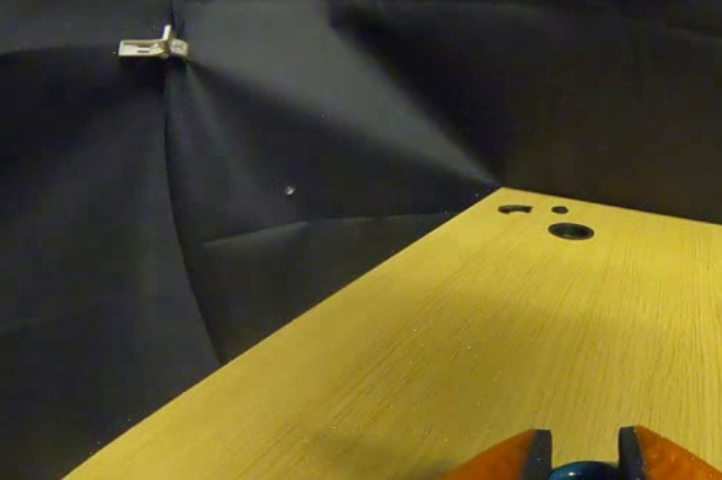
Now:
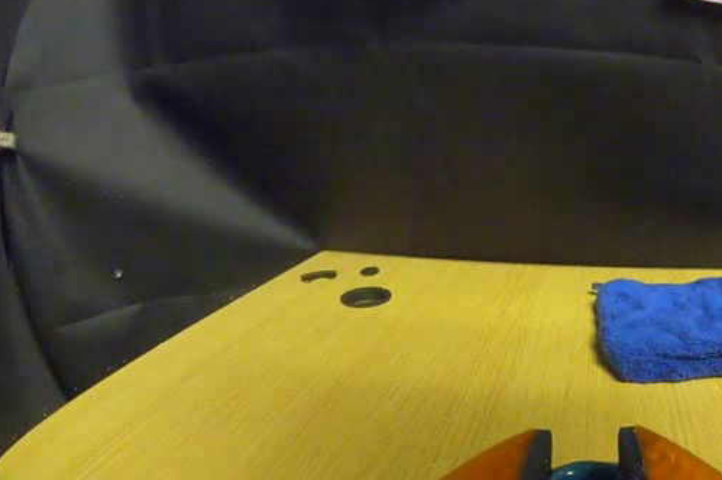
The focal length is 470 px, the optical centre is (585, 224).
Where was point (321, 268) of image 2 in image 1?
[516, 202]
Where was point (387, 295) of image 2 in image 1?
[587, 232]
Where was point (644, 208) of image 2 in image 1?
out of view
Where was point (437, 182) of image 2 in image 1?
[643, 143]
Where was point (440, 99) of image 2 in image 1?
[664, 74]
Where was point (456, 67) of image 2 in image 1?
[683, 50]
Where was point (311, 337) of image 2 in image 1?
[540, 261]
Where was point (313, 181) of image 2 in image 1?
[522, 126]
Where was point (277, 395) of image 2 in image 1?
[538, 305]
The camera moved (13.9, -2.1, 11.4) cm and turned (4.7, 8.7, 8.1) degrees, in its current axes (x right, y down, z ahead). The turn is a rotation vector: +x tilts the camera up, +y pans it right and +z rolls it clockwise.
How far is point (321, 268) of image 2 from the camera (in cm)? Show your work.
In image 1: (516, 202)
Lens distortion: too large to triangulate
Depth by eye ≈ 55.5 cm
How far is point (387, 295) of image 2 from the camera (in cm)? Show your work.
In image 1: (587, 232)
Lens distortion: too large to triangulate
Depth by eye ≈ 48.9 cm
